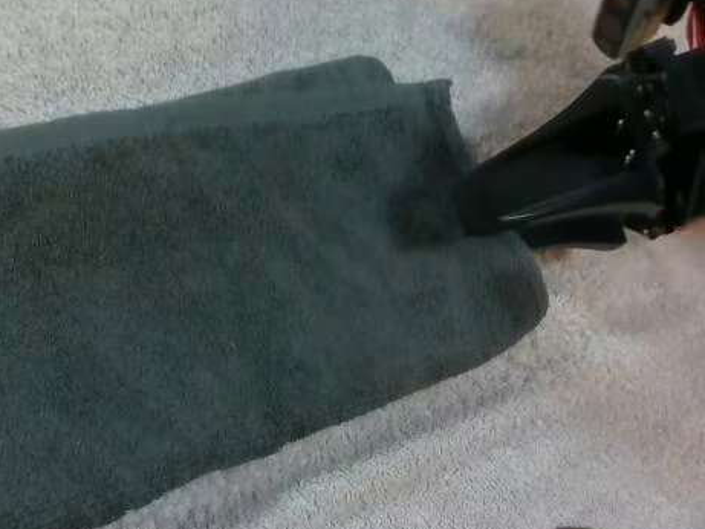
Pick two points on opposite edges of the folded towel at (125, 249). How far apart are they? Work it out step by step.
True span ≈ 14.0 cm
Opposite edges: (75, 117), (210, 471)
Apparent span = sqrt((210 - 75)^2 + (471 - 117)^2) = 379 px
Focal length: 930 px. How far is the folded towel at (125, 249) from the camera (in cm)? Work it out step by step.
Distance = focal length * true span / apparent span = 930 * 14.0 / 379 = 34.4 cm
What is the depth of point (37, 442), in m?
0.302
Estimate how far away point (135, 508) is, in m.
0.312
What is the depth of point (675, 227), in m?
0.367
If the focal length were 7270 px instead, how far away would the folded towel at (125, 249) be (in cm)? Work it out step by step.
Distance = focal length * true span / apparent span = 7270 * 14.0 / 379 = 268.5 cm
